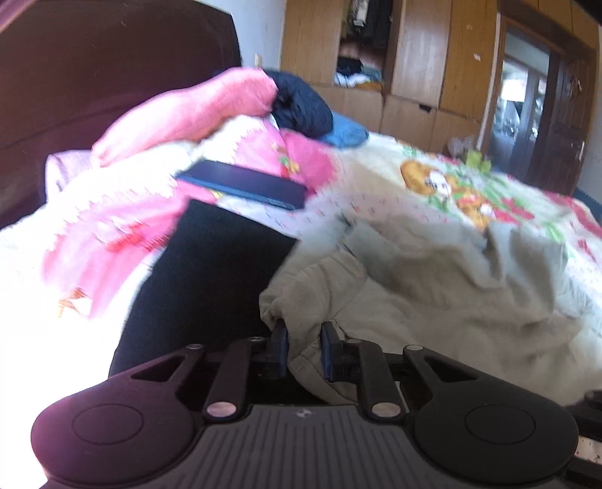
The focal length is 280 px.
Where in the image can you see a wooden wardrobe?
(421, 56)

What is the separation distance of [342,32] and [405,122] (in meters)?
0.865

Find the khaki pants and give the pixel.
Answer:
(433,286)

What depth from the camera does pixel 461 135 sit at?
5.692 feet

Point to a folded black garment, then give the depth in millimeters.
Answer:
(211, 278), 171 millimeters

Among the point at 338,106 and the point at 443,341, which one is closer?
the point at 443,341

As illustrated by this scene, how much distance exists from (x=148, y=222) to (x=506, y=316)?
1.363 feet

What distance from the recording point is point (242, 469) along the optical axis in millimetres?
40

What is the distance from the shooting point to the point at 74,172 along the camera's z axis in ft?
1.248

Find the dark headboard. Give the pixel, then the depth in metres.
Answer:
[113, 64], 0.433 metres

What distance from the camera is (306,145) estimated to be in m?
0.634

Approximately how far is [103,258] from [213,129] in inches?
18.61

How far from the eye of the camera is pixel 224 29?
846 millimetres

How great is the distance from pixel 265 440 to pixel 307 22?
2.328 m

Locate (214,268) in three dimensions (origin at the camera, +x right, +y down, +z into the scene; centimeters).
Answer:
(-5.7, 0.6, 17.7)

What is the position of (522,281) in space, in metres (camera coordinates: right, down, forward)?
(0.270, 0.027, 0.266)

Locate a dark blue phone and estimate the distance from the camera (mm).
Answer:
[245,184], 466 mm

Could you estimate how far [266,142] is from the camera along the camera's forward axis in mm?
603

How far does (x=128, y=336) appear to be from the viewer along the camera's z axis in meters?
0.130

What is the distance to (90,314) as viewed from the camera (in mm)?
179

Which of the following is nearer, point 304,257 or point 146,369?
point 146,369

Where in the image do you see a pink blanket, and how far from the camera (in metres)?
[196, 109], 0.450 metres
